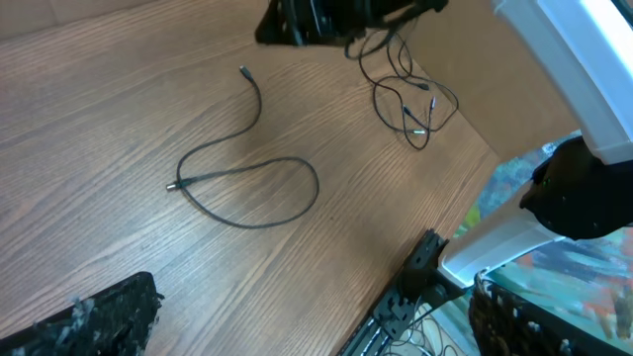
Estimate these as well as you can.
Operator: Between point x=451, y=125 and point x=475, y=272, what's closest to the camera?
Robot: Between point x=451, y=125 and point x=475, y=272, the one more in the foreground is point x=475, y=272.
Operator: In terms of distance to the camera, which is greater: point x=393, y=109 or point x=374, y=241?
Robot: Comparing how far point x=393, y=109 and point x=374, y=241 are from the camera, the farther is point x=393, y=109.
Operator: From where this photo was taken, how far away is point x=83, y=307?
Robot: From the lens, point x=83, y=307 is about 0.069 meters away.
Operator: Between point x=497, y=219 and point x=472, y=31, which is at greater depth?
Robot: Out of point x=497, y=219 and point x=472, y=31, the one further from the camera is point x=472, y=31.
